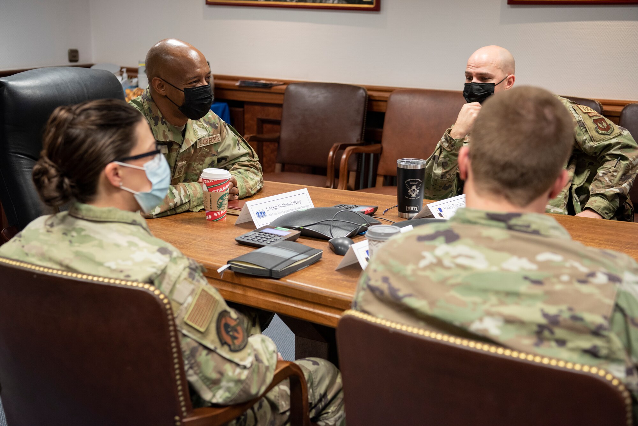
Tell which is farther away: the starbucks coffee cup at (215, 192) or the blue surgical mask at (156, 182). The starbucks coffee cup.
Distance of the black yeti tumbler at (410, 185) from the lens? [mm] About 2452 millimetres.
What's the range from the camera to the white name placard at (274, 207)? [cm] About 248.4 centimetres.
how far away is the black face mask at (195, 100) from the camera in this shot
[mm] About 2761 millimetres.
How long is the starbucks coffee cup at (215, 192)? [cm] About 14.4 centimetres.
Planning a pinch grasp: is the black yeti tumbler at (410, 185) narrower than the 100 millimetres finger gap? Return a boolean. True
